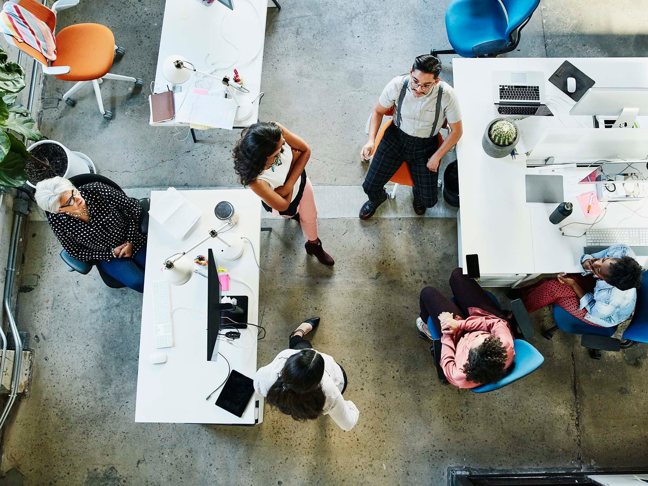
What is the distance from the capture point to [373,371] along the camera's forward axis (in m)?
3.24

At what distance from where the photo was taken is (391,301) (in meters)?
3.38

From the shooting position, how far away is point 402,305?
11.0 feet

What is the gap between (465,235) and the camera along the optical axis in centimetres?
266

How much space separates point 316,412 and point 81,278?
2428 millimetres

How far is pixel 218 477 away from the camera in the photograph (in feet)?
10.4

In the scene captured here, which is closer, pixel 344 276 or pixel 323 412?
pixel 323 412

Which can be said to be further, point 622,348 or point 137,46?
point 137,46

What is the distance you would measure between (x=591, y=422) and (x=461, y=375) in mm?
1502

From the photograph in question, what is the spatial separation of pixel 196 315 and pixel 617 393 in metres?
2.96

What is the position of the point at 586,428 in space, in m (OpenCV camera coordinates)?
(1.87, 1.32, 3.02)

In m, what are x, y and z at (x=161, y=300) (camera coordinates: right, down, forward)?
(-0.93, 0.33, 2.65)

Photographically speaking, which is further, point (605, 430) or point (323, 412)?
point (605, 430)

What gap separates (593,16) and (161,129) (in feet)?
12.8

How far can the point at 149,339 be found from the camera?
2615 millimetres

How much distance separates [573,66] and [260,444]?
336 centimetres

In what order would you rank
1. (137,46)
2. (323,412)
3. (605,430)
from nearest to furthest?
(323,412) < (605,430) < (137,46)

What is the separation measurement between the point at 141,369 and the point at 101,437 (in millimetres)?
1158

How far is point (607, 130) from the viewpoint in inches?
90.6

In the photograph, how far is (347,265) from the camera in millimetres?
3479

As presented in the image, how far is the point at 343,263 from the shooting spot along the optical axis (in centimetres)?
348

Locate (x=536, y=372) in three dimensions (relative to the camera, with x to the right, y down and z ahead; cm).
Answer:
(156, 95, 314)

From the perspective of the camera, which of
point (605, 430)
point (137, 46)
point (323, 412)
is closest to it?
point (323, 412)
